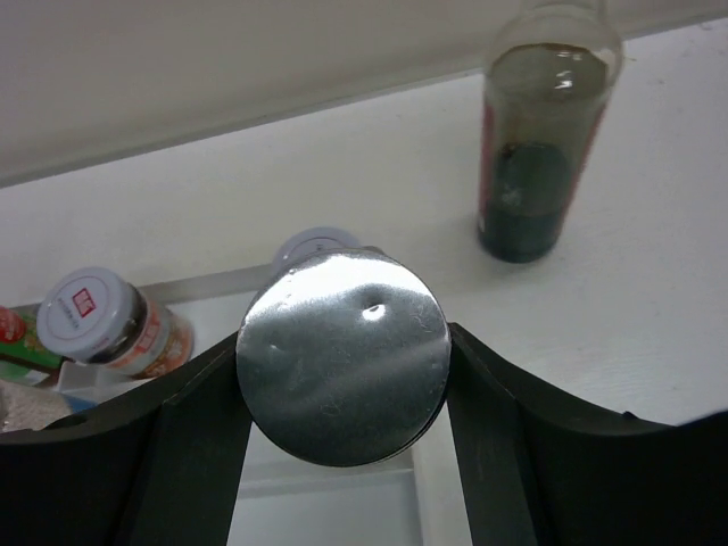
(1) Guess how far point [627, 429] is from the lens.
A: 29 mm B: 61 mm C: 7 mm D: 14 mm
Solution: B
(2) For this image, determine the depth of point [697, 354].
A: 301 mm B: 637 mm
Solution: A
(3) Find the distance between point [254, 117] and the camera.
A: 253 mm B: 1879 mm C: 494 mm D: 963 mm
Solution: C
